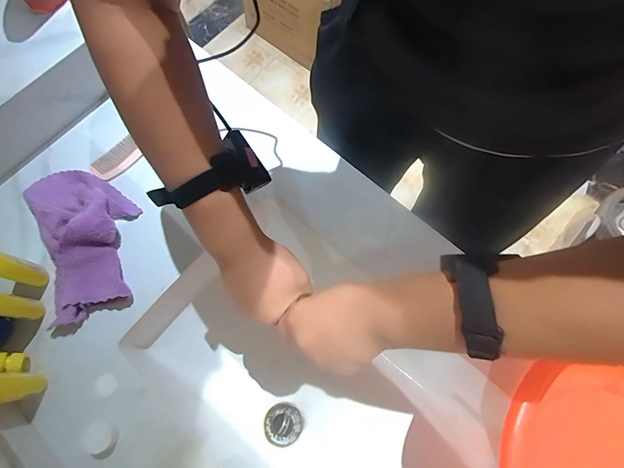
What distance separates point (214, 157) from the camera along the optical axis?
352mm

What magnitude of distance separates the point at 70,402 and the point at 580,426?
2.257 ft

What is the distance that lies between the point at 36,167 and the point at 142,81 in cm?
42.7

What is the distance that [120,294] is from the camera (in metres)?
0.490

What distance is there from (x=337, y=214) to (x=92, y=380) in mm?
428

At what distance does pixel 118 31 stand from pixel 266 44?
57.83 inches

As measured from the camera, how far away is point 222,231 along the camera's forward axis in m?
0.371

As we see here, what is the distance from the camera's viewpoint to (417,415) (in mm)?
606

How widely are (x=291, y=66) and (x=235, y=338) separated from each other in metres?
1.341

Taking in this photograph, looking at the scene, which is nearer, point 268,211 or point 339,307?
point 339,307

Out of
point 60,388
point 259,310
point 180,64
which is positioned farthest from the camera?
point 60,388

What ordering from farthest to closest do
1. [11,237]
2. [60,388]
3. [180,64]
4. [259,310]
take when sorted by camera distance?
[11,237] → [60,388] → [259,310] → [180,64]

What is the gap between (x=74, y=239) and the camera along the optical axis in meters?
0.494

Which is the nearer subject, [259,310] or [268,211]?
[259,310]

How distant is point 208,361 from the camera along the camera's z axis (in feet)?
1.958

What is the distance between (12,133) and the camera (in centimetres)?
53.2

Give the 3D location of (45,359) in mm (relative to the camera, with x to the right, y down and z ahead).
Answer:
(-380, 178, 485)

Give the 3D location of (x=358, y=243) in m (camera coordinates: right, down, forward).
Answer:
(0.069, 0.014, 0.569)

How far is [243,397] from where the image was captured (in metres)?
0.606

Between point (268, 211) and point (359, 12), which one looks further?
point (268, 211)

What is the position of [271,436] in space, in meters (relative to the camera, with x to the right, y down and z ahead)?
(-0.069, 0.332, 0.594)

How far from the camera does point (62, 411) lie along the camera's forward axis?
0.459 metres

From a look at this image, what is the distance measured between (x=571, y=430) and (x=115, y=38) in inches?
27.76
